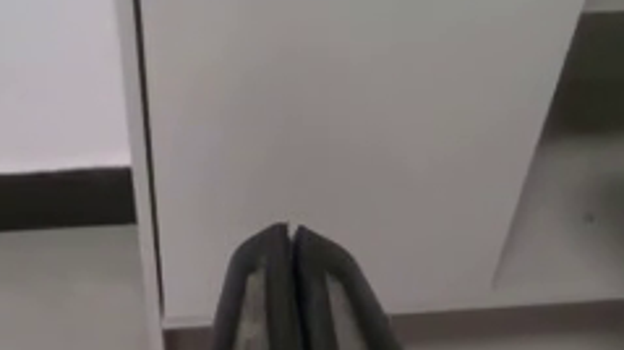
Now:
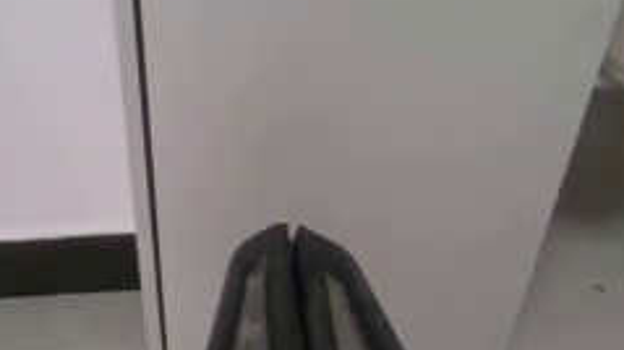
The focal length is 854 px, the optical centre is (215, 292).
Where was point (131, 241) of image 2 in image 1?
[127, 183]
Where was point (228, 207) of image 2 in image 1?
[218, 129]
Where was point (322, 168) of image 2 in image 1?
[310, 89]
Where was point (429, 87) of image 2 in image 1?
[415, 7]
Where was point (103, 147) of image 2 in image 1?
[95, 79]
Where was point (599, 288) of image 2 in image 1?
[584, 218]
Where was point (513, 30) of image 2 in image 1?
out of view
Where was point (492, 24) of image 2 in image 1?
out of view
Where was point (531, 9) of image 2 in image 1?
out of view
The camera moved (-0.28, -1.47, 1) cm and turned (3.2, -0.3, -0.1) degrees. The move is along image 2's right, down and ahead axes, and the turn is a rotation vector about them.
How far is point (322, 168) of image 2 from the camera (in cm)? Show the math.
Same point in image 1: (310, 89)
Lens distortion: small
Without the rotation = (310, 89) rotated by (-3.2, 0.3, 0.1) degrees = (314, 139)
Shift in y = 139 - 168 = -29 px
Pixels from centre = 139 - 292 = -153 px
Depth = (focal length * move down - pixels from centre * move ahead) / shift = (854 * (-1.47) - (-153) * 1) / (-29) = (-1255.38 - (-153)) / (-29) = -1102.38 / (-29) = 38.0 cm
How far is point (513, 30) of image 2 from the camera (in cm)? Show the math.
Same point in image 1: out of view, so can't triangulate
Depth: about 33.9 cm
